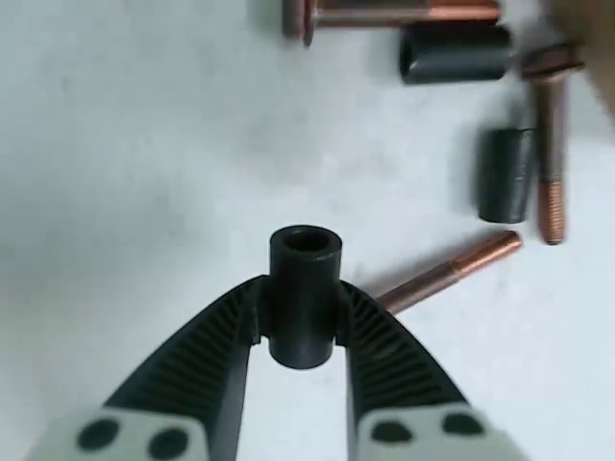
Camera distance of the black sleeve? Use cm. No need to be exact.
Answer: About 12 centimetres
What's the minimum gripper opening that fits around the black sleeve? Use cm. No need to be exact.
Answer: About 2 centimetres
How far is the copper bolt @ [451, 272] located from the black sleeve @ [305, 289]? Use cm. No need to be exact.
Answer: About 8 centimetres
